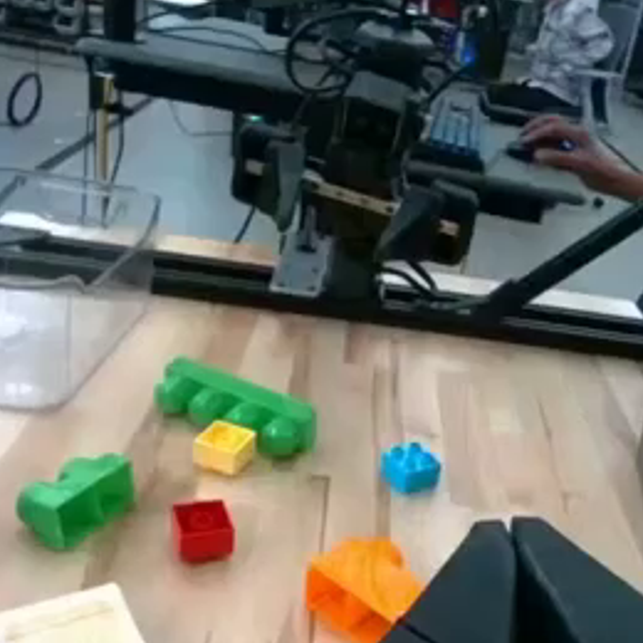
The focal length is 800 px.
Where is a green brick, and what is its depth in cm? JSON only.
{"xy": [201, 391], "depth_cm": 60.6}
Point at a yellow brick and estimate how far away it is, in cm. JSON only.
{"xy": [223, 443], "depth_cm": 55.2}
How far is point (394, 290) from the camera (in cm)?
84.4
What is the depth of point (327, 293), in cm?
80.8
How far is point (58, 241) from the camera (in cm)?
78.7
